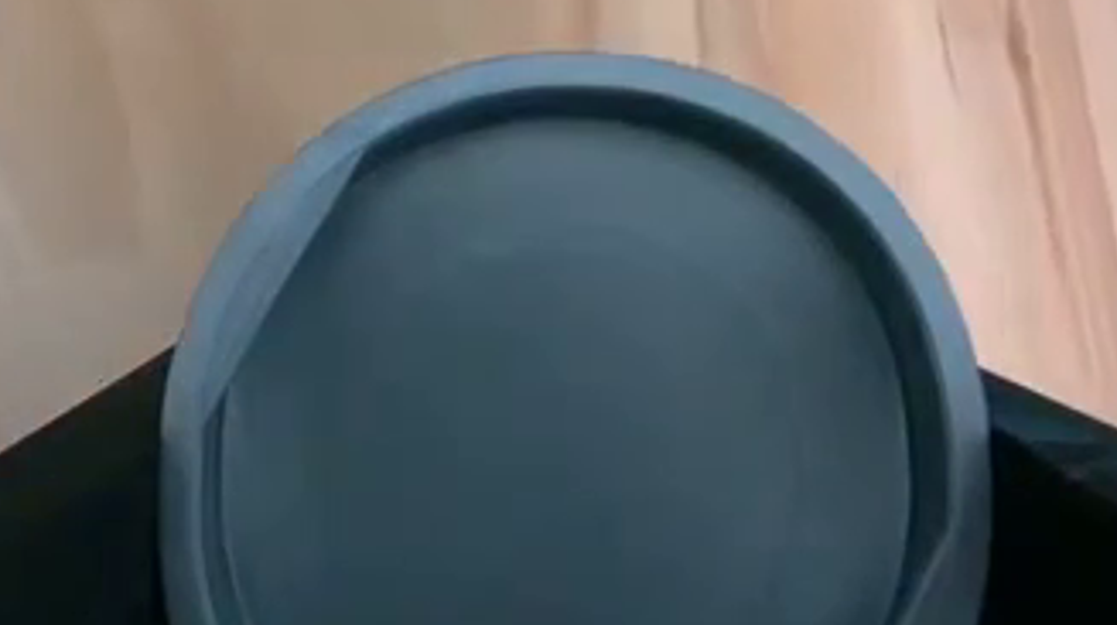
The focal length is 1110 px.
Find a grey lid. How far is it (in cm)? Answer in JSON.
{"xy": [575, 469], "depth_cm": 9.4}
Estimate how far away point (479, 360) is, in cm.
9.5
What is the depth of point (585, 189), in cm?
9.5
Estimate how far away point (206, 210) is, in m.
0.17
